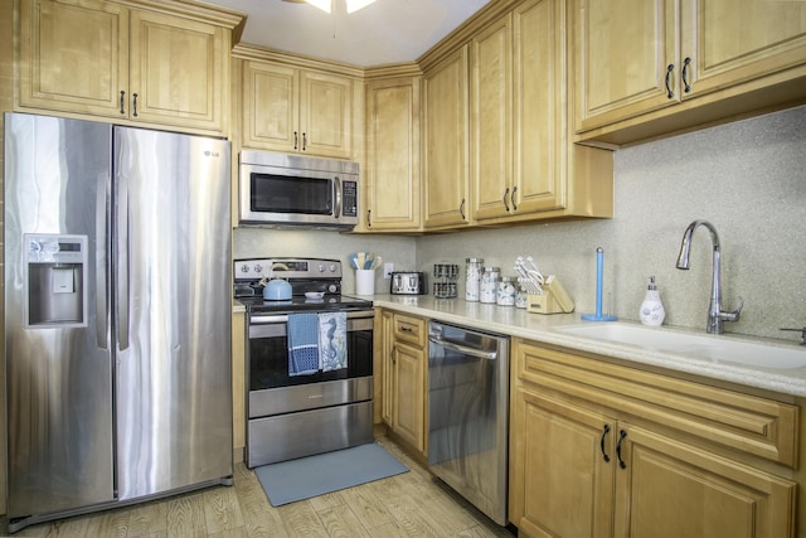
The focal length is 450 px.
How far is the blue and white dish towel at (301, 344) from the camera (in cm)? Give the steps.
Endpoints: (301, 313), (303, 375)
True span ~ 35.4 cm
Apparent span = sqrt((303 - 301)**2 + (375 - 313)**2) = 62 px
Distance from the camera = focal length * true span / apparent span = 450 * 35.4 / 62 = 256.9 cm
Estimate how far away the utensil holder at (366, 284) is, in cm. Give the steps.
Endpoints: (364, 269), (364, 296)
True span ~ 19.5 cm
Apparent span = 296 - 269 = 27 px
Distance from the camera = focal length * true span / apparent span = 450 * 19.5 / 27 = 325.0 cm
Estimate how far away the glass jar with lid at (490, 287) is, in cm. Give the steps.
Endpoints: (492, 266), (485, 303)
True span ~ 22.2 cm
Apparent span = sqrt((492 - 485)**2 + (303 - 266)**2) = 38 px
Distance from the camera = focal length * true span / apparent span = 450 * 22.2 / 38 = 262.9 cm
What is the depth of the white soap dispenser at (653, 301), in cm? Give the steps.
Endpoints: (652, 276), (652, 326)
True span ~ 20.5 cm
Apparent span = 326 - 276 = 50 px
Distance from the camera = focal length * true span / apparent span = 450 * 20.5 / 50 = 184.5 cm
